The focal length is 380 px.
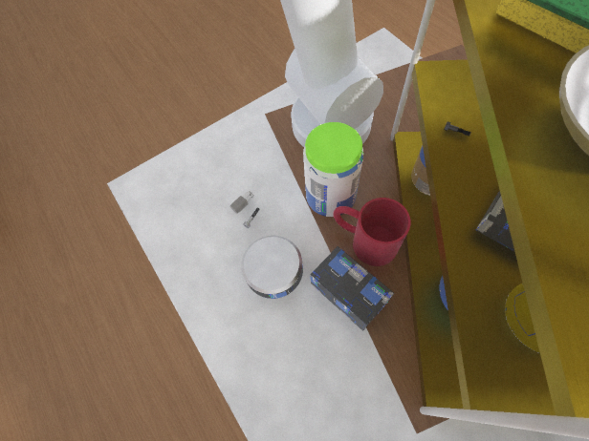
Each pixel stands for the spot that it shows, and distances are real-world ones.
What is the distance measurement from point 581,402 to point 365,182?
1.446 ft

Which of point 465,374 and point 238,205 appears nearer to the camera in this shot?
point 465,374

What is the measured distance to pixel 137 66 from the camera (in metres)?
1.752

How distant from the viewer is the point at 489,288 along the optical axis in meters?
0.359

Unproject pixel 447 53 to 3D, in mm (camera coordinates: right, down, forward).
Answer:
(289, -315, 711)

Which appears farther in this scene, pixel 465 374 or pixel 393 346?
pixel 393 346

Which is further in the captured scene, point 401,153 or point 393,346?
point 401,153

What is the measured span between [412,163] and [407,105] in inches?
5.34

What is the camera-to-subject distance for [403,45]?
28.68 inches

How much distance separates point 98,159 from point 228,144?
1121 millimetres

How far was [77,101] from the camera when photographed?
1.679 metres

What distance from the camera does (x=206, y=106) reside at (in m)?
1.621

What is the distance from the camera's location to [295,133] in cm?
62.9

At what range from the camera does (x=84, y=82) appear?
5.669ft

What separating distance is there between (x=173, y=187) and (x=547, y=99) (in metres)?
0.518

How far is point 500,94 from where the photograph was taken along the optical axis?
27.6cm

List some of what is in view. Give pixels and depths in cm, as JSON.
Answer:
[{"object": "mug", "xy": [378, 225], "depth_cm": 56.3}, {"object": "can", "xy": [272, 266], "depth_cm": 51.5}, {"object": "jar", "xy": [332, 167], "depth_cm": 45.9}, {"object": "box", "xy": [350, 287], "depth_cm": 48.4}]

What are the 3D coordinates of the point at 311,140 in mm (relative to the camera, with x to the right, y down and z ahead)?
(21, -101, 477)
